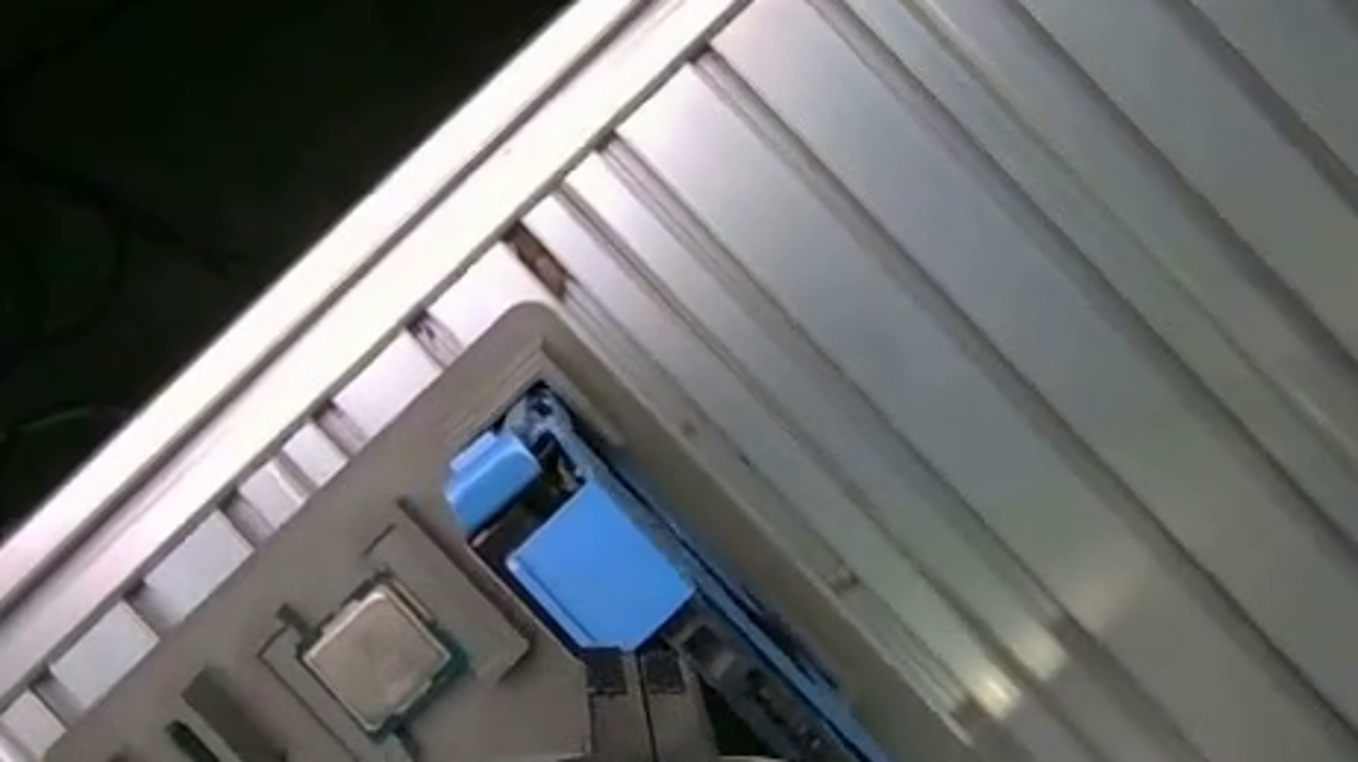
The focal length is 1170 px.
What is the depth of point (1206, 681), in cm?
35.6
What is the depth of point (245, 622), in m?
0.342
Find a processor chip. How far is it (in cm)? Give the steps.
Position in the image: (374, 654)
Endpoints: (335, 614), (421, 699)
Size in the image = √((421 − 335)² + (699 − 614)²) = 121 px
Actual size ≈ 3.5 cm
Depth = focal length × actual size / size in the image = 1170 × 3.5 / 121 = 33.8 cm
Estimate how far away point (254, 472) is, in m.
0.354
